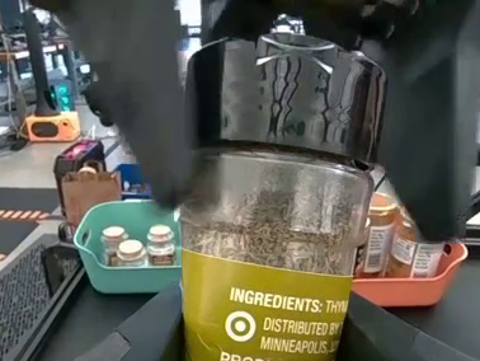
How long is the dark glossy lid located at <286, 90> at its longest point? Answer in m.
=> 0.040
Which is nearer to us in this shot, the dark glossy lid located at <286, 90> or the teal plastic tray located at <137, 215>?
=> dark glossy lid
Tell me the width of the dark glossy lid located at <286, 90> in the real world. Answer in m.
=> 0.021
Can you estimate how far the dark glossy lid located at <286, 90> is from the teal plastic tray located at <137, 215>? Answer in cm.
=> 56.4
